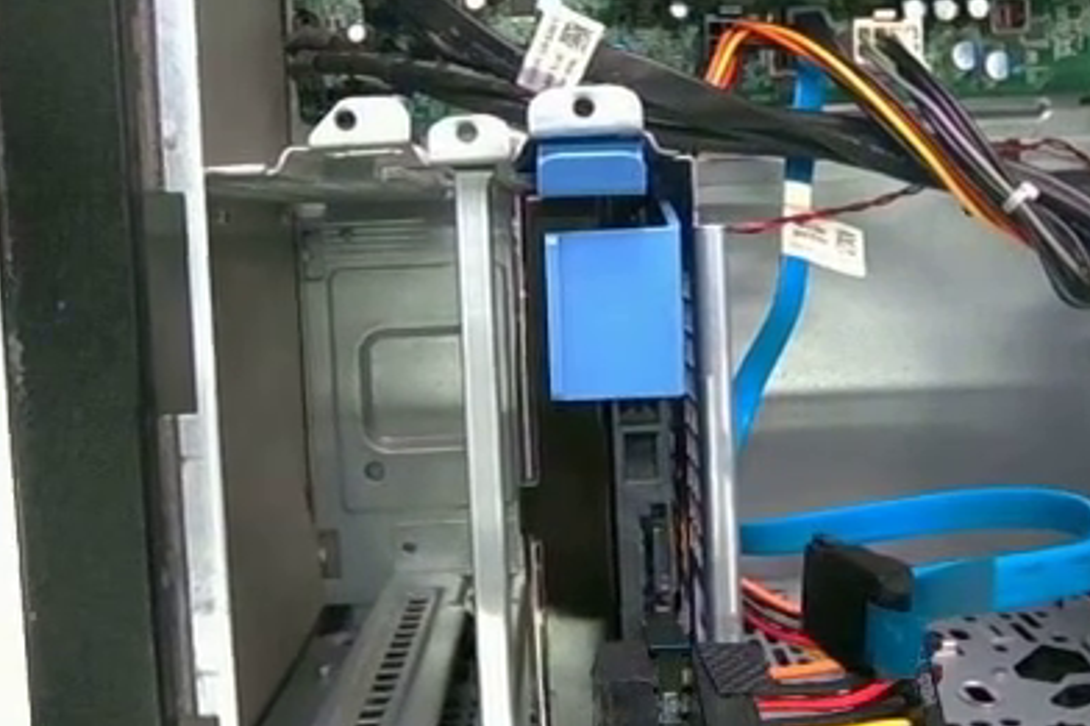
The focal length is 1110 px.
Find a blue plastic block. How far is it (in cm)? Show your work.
Pixel: (613, 276)
Edges: (613, 228), (617, 397)
Apparent size = √((617 − 613)² + (397 − 228)²) = 169 px
Real size ≈ 2.6 cm
Distance = focal length × real size / apparent size = 1110 × 2.6 / 169 = 17.1 cm
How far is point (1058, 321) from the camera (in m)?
0.33
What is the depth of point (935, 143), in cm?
25.6
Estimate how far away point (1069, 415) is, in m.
0.33
